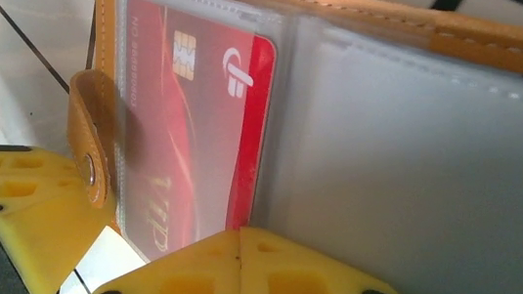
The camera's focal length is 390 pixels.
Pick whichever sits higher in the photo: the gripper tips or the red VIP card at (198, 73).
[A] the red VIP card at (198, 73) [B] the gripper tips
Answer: A
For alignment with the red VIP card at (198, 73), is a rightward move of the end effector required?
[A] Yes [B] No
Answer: B
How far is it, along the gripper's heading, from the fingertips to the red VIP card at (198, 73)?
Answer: 0.018 m
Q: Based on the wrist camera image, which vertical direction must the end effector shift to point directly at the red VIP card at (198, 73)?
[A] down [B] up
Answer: B
